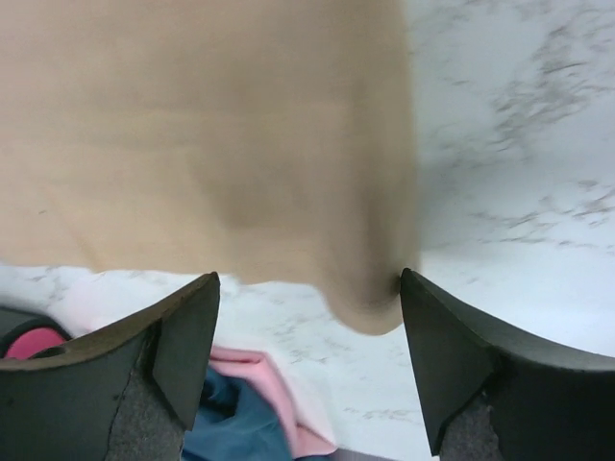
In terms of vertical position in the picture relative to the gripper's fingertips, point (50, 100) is further up.
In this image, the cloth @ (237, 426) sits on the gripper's left.
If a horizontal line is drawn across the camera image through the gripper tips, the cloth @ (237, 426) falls below it.
